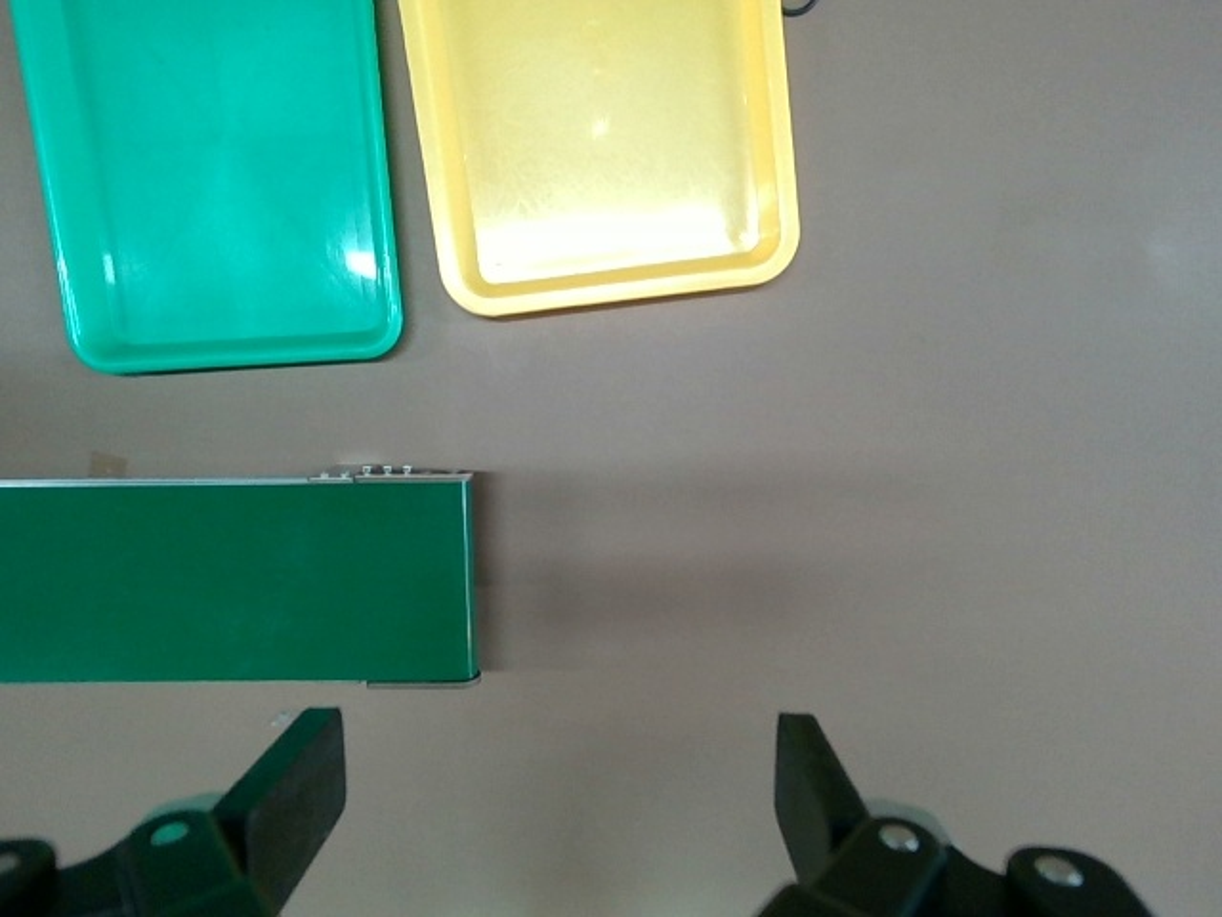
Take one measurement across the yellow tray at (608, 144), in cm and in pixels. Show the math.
True size ≈ 26.5 cm
Edges: (424, 160), (789, 129)
Size in the image = √((789 - 424)² + (160 - 129)²) = 366 px
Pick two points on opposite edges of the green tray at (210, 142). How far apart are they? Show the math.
True size ≈ 24.8 cm
Edges: (44, 193), (384, 161)
Size in the image = √((384 - 44)² + (193 - 161)²) = 342 px
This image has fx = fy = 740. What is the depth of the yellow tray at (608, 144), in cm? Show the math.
Depth = focal length × true size / size in the image = 740 × 26.5 / 366 = 53.6 cm
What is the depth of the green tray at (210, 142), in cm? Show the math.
Depth = focal length × true size / size in the image = 740 × 24.8 / 342 = 53.7 cm
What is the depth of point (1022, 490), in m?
0.592
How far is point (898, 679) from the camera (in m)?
0.616
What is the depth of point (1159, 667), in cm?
61.5
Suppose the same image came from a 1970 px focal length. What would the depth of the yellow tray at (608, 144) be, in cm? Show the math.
Depth = focal length × true size / size in the image = 1970 × 26.5 / 366 = 142.6 cm
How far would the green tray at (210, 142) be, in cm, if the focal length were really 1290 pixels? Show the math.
Depth = focal length × true size / size in the image = 1290 × 24.8 / 342 = 93.5 cm
